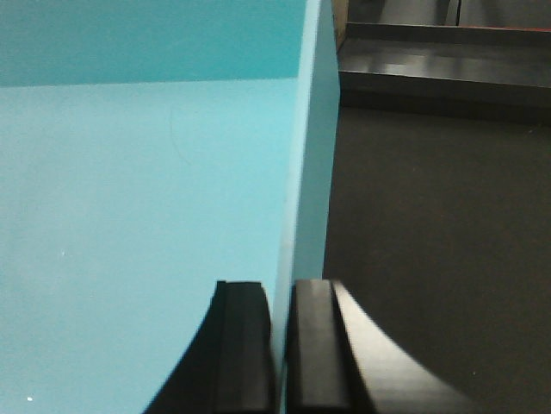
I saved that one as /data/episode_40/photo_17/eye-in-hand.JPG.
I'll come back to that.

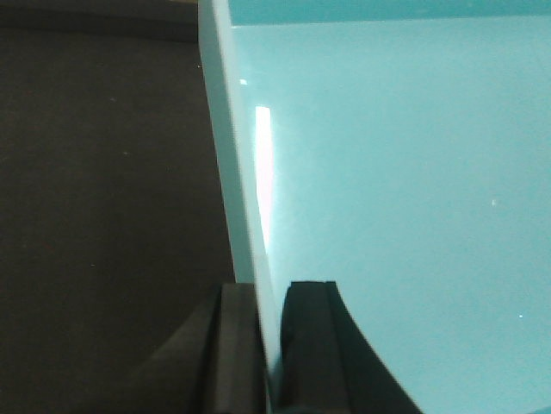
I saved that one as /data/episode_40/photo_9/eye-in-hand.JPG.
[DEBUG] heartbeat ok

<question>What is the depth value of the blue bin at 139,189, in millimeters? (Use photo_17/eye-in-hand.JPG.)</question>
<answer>244</answer>
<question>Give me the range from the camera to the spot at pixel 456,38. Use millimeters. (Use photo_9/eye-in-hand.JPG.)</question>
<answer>255</answer>
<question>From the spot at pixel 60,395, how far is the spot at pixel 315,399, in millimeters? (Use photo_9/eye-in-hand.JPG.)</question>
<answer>449</answer>
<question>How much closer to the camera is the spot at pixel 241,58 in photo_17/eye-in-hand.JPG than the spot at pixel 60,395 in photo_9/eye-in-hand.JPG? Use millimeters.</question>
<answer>184</answer>
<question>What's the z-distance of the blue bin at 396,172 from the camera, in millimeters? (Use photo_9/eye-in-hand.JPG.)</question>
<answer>229</answer>
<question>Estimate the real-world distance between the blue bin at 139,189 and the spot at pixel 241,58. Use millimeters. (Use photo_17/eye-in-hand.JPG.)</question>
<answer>94</answer>
